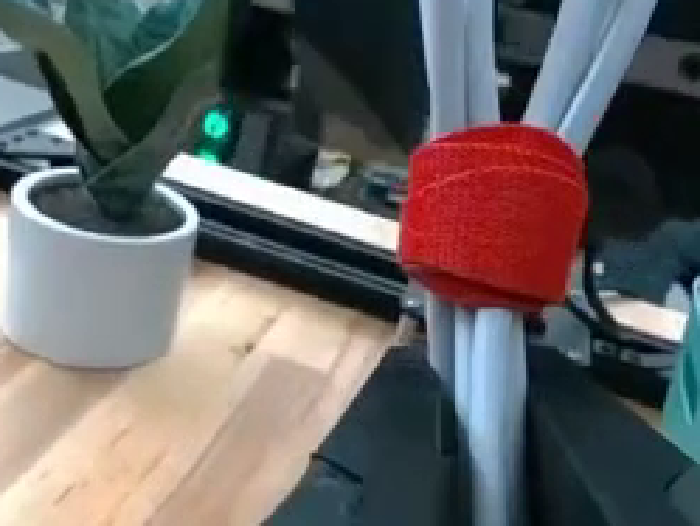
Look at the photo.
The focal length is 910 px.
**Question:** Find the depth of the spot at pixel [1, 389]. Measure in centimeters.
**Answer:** 45

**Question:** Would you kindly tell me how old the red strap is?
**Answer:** I can't tell its age from the photo.

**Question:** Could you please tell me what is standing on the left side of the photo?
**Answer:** A plant in a white pot

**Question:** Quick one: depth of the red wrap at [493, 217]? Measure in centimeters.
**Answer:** 9

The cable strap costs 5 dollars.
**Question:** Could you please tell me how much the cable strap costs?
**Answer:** 5 dollars

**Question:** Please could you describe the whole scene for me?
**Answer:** A bundle of pale grey cables is held together by a red fabric strap above a dark object in the foreground. A leafy green plant in a white pot stands on a light wooden surface to the left. Behind them are a black rail, blurry dark equipment and a glowing green light.

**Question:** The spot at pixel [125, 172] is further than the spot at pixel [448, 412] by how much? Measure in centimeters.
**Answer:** 37

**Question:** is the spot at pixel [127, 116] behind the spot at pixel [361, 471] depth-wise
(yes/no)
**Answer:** Yes

